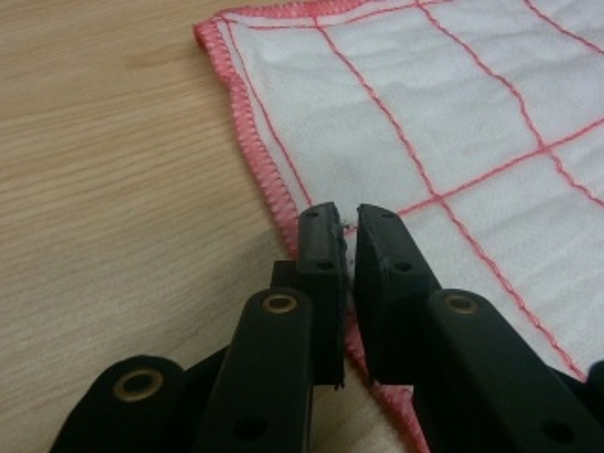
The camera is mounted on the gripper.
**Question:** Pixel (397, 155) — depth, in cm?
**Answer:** About 13.4 centimetres

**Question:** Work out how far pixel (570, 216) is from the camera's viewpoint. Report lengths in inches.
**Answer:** About 5.1 inches

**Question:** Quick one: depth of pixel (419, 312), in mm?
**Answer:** About 71 millimetres

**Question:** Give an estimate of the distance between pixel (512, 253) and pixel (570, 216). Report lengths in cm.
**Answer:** About 2.8 centimetres

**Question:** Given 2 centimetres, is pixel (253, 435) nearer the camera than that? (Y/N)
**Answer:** N

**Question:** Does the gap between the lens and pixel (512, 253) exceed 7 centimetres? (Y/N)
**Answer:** Y

